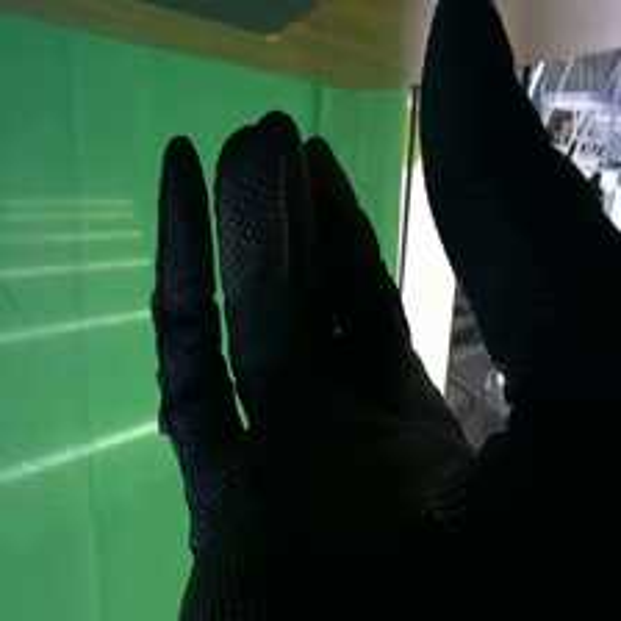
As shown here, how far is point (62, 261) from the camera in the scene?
2.106ft

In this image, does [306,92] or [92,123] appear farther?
[306,92]

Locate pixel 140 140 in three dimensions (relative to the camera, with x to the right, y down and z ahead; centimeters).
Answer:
(-38.2, -20.7, 68.4)

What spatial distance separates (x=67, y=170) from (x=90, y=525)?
18.07 inches

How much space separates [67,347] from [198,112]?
0.41 meters

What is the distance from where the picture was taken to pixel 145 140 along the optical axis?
27.17 inches

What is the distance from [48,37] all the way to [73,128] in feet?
0.31

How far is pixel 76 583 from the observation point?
733mm

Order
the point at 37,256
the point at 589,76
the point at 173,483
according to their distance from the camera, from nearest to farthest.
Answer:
1. the point at 37,256
2. the point at 173,483
3. the point at 589,76

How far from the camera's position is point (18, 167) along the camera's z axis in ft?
1.94

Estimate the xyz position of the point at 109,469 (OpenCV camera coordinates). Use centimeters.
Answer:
(-48.8, 21.8, 74.2)

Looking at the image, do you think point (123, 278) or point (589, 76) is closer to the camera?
point (123, 278)

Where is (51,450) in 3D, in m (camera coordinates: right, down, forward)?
(-0.577, 0.177, 0.682)

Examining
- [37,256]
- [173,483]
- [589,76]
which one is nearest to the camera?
[37,256]

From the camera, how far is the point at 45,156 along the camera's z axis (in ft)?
1.99

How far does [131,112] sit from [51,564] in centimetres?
60.1

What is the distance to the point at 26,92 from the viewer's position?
581 mm

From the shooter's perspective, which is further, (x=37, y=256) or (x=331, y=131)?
(x=331, y=131)

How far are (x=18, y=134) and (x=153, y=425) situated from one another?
43.1 cm

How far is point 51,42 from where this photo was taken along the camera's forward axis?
58.8 centimetres

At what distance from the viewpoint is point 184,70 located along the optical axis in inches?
28.11

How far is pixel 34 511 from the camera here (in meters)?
0.68

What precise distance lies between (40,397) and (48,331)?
8.6 cm
